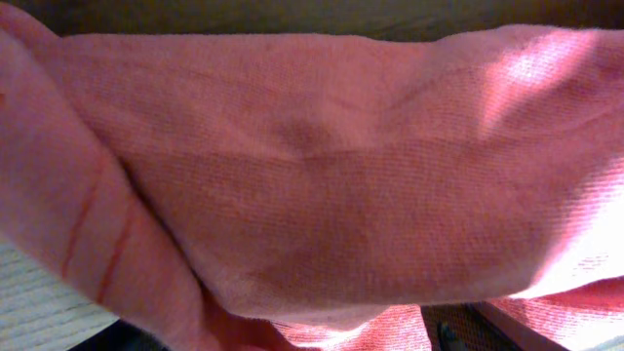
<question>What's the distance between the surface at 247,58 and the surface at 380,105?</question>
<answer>Approx. 0.032 m</answer>
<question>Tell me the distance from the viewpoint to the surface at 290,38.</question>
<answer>Approx. 0.076 m</answer>
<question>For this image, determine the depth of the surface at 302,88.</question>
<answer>Approx. 0.072 m</answer>
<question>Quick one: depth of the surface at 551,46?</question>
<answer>Approx. 0.078 m</answer>
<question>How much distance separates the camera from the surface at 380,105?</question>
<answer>Approx. 0.074 m</answer>
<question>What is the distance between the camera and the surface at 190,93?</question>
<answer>Approx. 0.067 m</answer>
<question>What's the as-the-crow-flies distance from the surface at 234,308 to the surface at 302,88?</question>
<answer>Approx. 0.051 m</answer>
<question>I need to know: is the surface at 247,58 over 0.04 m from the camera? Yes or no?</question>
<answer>Yes</answer>
